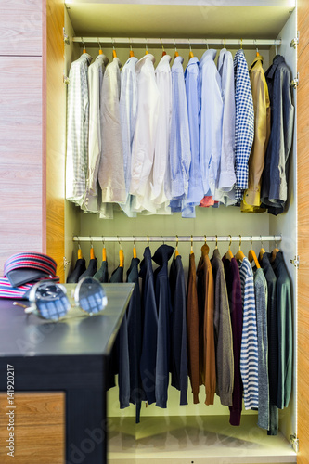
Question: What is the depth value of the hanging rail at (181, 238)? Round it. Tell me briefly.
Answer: Somewhere near 2.8 m.

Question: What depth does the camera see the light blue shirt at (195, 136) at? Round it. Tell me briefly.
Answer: The camera is 2.7 m from the light blue shirt at (195, 136).

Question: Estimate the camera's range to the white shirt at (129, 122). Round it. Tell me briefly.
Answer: I'd estimate 2.7 m.

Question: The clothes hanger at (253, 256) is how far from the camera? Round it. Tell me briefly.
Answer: Its depth is about 2.8 m.

